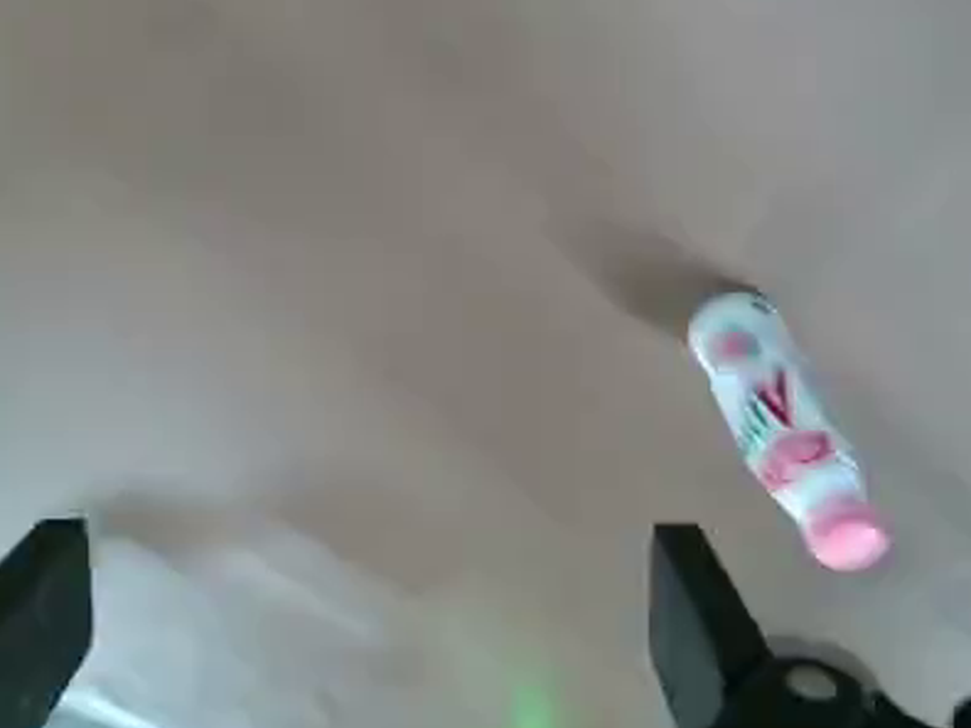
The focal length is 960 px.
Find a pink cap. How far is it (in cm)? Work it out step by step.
Pixel: (846, 534)
Opposite edges: (811, 552), (879, 518)
Apparent size = sqrt((879 - 811)**2 + (552 - 518)**2) = 76 px
Real size ~ 4.4 cm
Distance = focal length * real size / apparent size = 960 * 4.4 / 76 = 55.6 cm
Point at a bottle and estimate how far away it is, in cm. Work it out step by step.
Pixel: (802, 461)
Opposite edges: (713, 297), (858, 568)
Apparent size = sqrt((858 - 713)**2 + (568 - 297)**2) = 307 px
Real size ~ 20.0 cm
Distance = focal length * real size / apparent size = 960 * 20.0 / 307 = 62.5 cm
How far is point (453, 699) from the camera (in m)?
0.996
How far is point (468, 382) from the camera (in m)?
0.730
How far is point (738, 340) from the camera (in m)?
0.650
